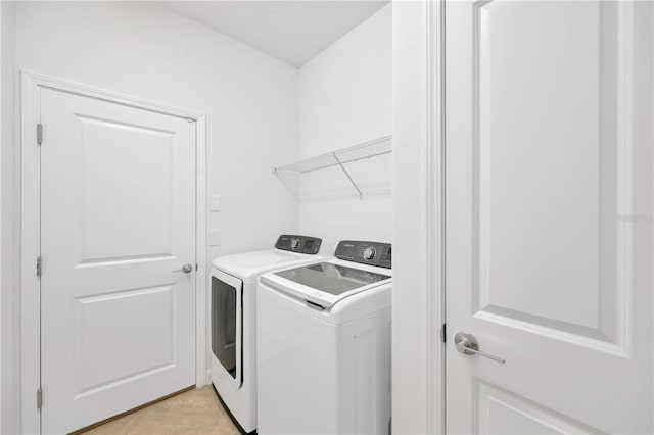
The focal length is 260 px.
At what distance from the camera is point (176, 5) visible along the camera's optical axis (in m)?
1.89

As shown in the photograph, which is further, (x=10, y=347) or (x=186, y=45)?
(x=186, y=45)

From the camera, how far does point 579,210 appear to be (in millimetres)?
660

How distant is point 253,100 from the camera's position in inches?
94.0

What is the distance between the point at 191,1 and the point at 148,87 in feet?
2.29

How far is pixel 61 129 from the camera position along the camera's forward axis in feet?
5.10

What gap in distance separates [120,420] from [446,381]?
6.91 ft

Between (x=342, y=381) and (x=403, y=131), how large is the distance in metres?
0.99

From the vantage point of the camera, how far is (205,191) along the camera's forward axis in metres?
2.09

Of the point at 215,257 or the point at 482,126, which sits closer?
the point at 482,126

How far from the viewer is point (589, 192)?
0.65m

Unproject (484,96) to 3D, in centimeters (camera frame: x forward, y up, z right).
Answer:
(82, 39, 51)

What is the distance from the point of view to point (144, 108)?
183 centimetres

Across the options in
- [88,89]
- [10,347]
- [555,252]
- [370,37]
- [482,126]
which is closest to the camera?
[555,252]

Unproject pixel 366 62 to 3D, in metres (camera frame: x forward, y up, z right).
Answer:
(2.03, 1.23, 0.31)

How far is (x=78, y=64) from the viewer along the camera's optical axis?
1605 millimetres

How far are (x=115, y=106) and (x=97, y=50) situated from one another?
35cm

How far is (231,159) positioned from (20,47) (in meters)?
1.28

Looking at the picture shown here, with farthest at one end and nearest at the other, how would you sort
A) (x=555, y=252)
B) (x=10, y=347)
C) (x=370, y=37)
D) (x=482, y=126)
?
(x=370, y=37)
(x=10, y=347)
(x=482, y=126)
(x=555, y=252)

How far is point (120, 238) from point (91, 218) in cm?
20

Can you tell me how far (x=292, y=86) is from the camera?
267cm

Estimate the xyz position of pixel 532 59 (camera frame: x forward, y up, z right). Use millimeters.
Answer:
(725, 447, 584)
